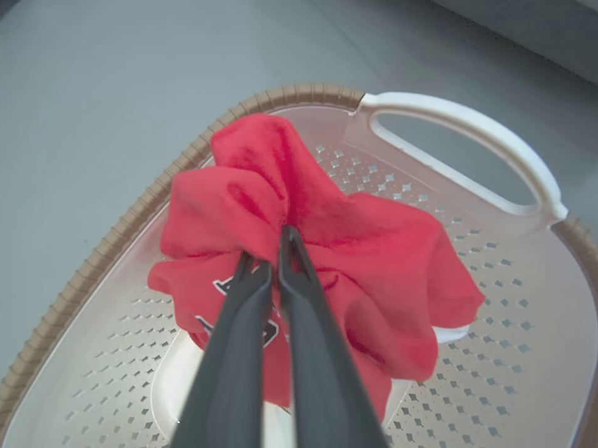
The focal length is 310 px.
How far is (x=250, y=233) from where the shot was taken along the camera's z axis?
3.51 inches

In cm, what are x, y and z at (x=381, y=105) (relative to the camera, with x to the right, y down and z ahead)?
(4.1, -6.0, 15.2)

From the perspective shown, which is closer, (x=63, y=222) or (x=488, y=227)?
(x=488, y=227)

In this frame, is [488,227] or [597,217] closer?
[488,227]

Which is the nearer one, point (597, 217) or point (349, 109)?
point (349, 109)

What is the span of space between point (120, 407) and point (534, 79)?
52.1 centimetres

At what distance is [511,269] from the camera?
173mm

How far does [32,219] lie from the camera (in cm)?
30.5

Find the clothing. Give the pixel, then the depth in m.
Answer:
(336, 236), 0.103 m

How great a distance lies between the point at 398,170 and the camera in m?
0.182

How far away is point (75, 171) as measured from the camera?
317 mm

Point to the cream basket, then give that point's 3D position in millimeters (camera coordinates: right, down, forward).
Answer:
(516, 348), at (121, 69, 172)

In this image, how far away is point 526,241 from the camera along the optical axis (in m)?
0.158

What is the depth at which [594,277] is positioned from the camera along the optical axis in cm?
13.7

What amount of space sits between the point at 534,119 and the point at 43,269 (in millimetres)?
547

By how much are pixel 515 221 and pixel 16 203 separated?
445mm

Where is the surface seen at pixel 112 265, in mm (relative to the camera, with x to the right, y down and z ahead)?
(-105, 23, 166)

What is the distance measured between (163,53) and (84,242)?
239 millimetres

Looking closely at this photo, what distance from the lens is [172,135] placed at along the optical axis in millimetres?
327
